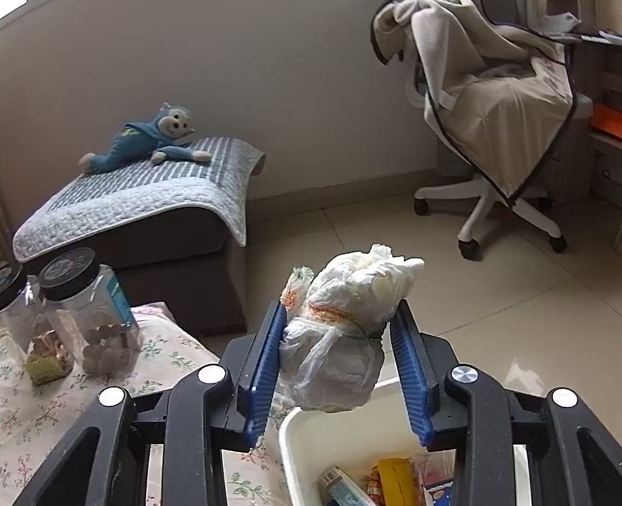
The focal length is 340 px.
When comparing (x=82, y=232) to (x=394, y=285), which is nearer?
(x=394, y=285)

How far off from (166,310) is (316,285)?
509 millimetres

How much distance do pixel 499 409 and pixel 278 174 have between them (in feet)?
4.076

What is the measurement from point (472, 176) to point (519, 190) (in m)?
0.610

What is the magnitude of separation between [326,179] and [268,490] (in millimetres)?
1155

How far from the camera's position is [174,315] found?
742 millimetres

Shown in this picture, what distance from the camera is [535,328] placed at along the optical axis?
678 millimetres

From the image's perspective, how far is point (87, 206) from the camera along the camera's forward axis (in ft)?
2.028

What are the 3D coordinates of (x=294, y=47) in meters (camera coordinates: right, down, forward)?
(-0.069, -0.698, 1.021)

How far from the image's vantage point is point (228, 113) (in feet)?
3.598

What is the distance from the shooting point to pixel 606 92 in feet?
2.933

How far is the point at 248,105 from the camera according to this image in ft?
3.604

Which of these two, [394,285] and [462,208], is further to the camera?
[462,208]

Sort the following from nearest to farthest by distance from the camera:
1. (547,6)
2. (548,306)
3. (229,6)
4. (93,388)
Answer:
(93,388), (548,306), (229,6), (547,6)

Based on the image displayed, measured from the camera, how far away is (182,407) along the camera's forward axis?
0.068 meters

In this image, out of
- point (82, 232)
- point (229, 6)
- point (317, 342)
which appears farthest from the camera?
point (229, 6)

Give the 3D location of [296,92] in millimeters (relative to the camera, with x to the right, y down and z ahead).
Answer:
(-57, -560, 1106)

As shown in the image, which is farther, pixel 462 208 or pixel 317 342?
pixel 462 208

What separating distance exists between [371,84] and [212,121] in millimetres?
591

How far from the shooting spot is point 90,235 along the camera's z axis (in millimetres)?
587

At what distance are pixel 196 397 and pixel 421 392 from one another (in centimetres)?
5.3

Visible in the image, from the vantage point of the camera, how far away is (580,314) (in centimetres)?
67.2

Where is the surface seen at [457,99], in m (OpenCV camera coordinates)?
(0.345, -0.361, 0.699)
